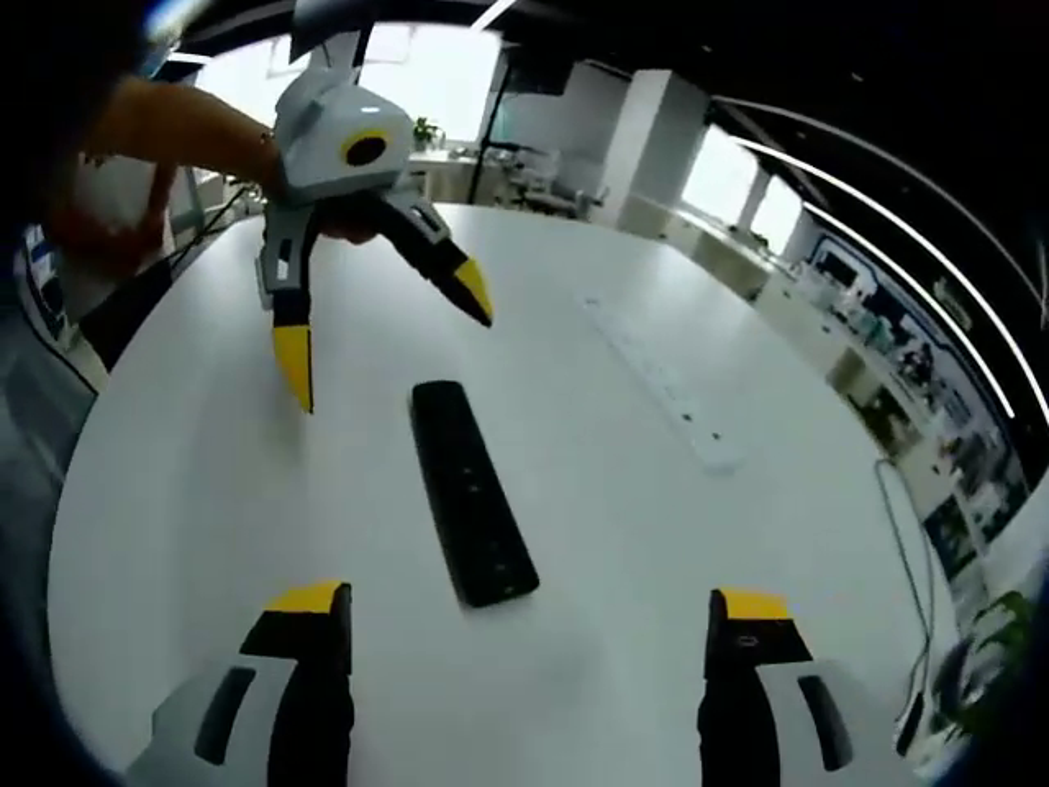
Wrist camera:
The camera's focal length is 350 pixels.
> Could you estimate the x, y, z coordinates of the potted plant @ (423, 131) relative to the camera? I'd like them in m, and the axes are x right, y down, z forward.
-0.845, -2.386, 2.015
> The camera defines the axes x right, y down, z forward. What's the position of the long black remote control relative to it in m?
-0.020, 0.065, 0.163
